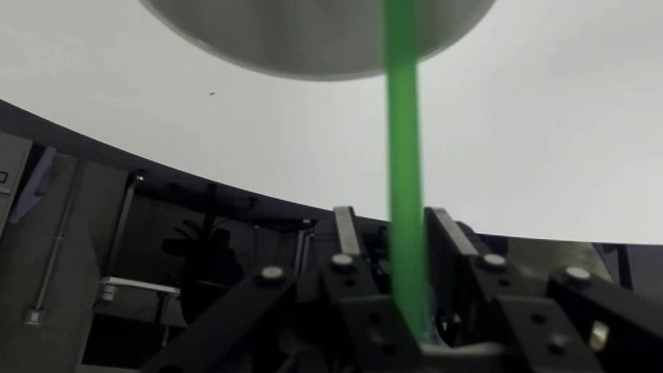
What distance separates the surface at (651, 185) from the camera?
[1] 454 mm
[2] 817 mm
1

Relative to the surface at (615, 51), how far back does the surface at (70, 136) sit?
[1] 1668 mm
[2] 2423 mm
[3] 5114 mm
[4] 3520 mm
2

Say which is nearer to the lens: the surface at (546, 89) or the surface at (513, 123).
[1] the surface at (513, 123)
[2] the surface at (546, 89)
2

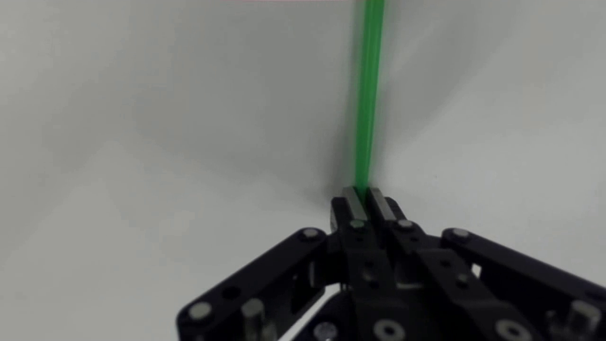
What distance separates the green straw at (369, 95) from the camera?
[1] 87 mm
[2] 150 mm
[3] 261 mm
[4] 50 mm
2

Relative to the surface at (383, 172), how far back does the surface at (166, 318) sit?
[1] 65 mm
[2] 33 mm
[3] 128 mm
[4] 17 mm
2

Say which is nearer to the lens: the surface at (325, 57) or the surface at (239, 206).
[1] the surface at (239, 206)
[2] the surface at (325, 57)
2

